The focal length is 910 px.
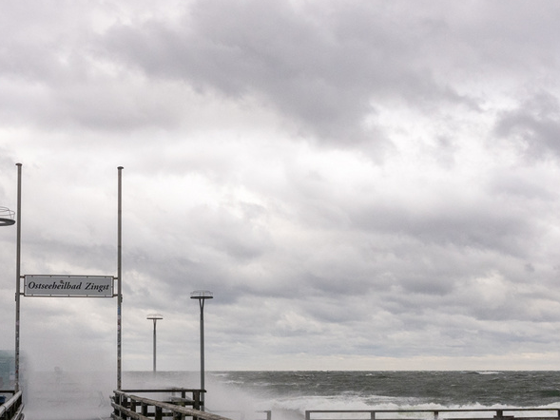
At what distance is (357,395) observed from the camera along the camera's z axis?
77.5 metres

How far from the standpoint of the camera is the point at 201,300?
1086 inches

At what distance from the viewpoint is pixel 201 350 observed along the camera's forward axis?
95.8 feet

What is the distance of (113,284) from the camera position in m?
26.9

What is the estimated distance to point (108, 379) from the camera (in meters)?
56.2

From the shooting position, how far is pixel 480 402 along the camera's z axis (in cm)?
6739

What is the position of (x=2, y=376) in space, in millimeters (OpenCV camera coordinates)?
(-14271, 8563, 45087)

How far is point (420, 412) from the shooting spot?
30.6 m

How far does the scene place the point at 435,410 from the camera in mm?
28072

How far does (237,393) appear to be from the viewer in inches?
2049
